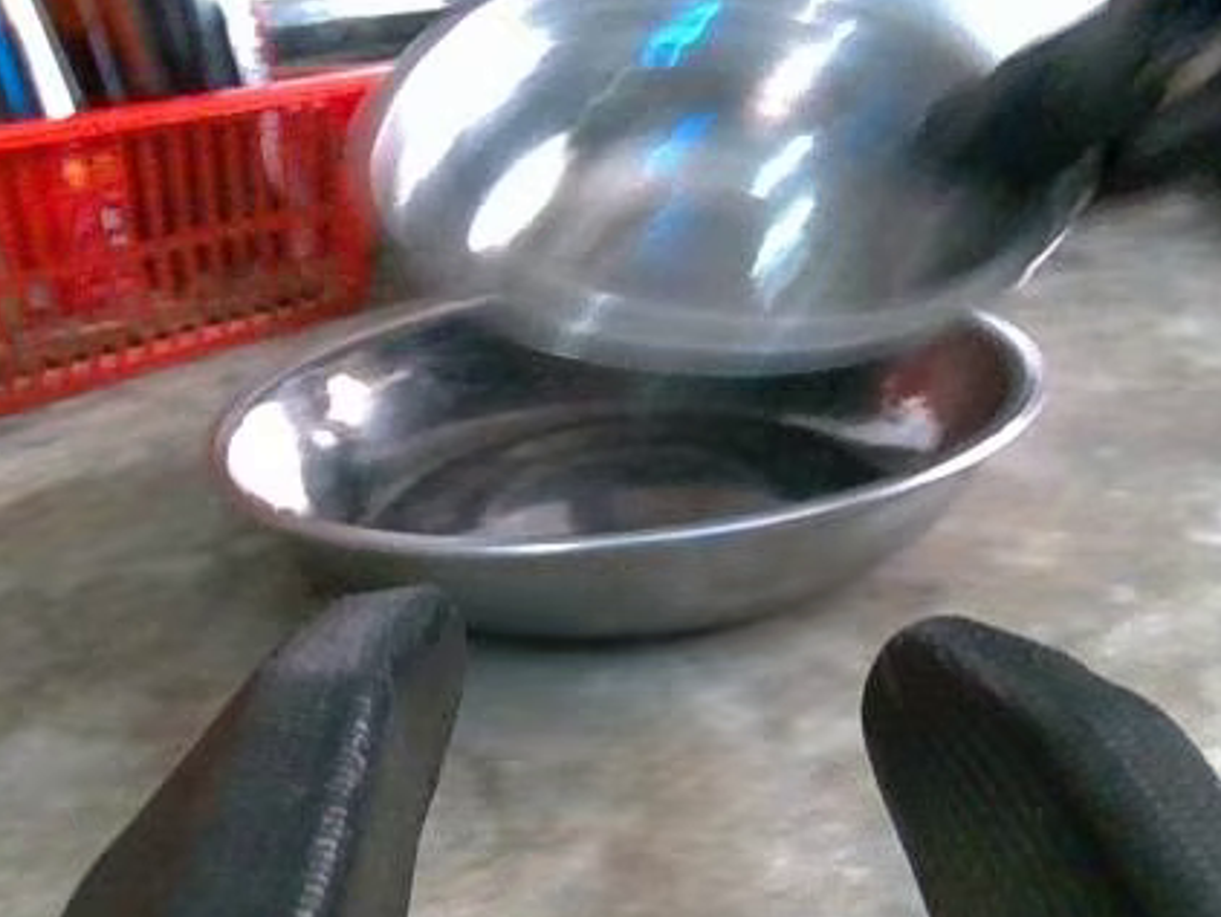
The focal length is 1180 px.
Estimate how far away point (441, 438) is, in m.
0.284
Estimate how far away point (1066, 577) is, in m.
0.214
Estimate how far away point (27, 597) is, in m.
0.248
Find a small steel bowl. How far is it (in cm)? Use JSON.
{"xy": [588, 501], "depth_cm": 25.7}
